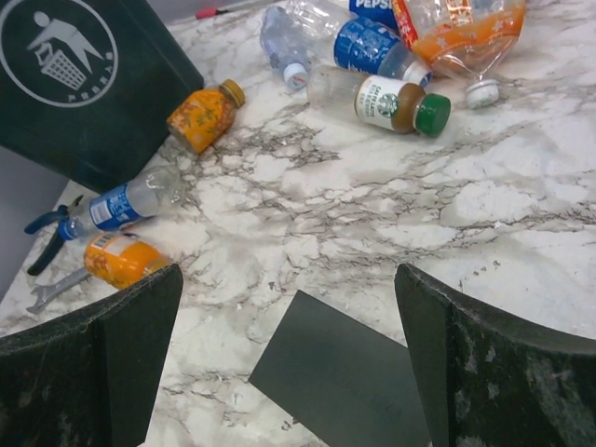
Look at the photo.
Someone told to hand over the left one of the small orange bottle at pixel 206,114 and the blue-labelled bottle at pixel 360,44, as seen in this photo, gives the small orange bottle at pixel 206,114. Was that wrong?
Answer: no
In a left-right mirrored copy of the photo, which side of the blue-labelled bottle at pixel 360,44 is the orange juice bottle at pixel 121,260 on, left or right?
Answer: right
